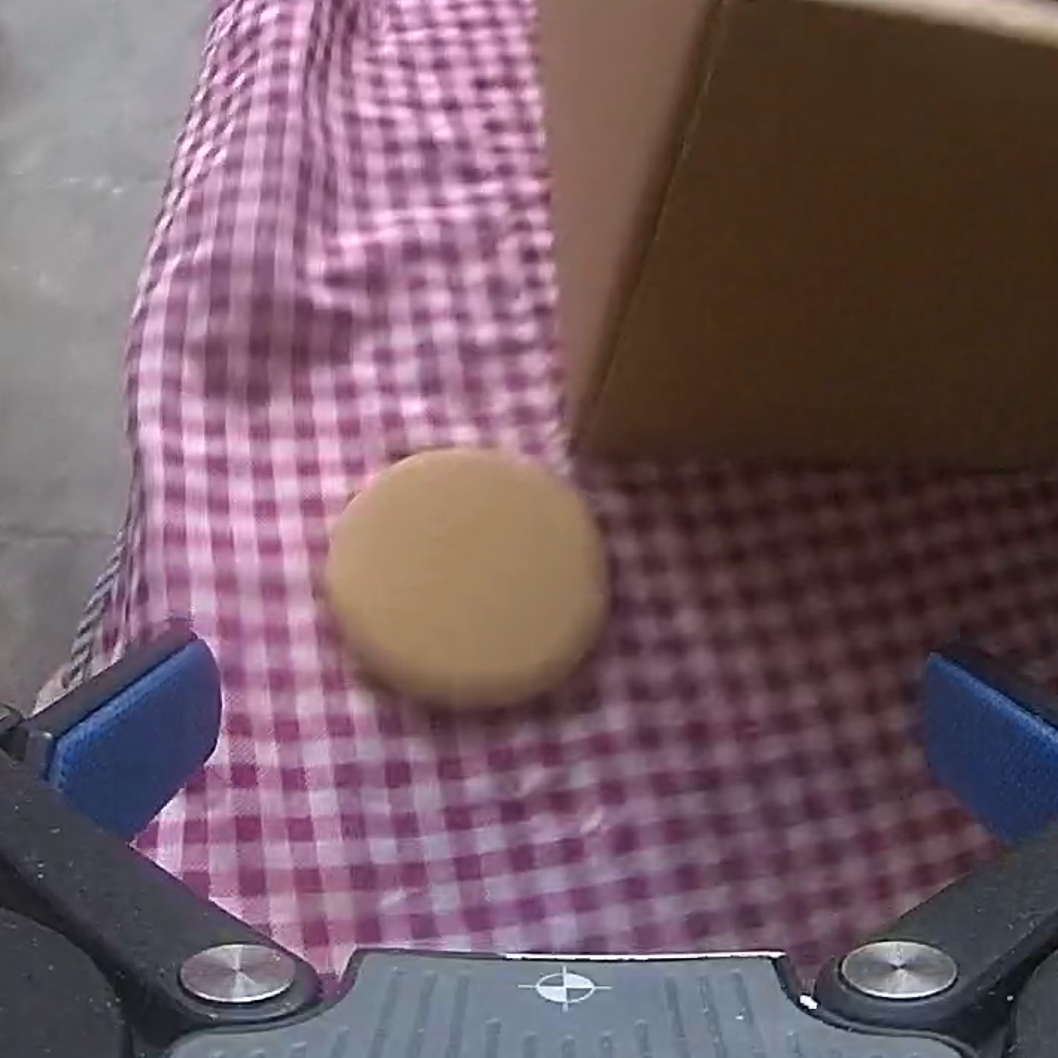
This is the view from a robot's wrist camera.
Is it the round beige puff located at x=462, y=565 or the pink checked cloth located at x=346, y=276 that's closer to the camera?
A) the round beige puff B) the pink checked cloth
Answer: A)
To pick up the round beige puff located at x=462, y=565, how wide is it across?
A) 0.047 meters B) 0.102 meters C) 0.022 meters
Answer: A)
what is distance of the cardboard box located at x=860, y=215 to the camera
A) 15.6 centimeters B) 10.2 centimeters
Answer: A)
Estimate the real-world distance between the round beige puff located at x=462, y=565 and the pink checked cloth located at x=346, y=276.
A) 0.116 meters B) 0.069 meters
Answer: B)
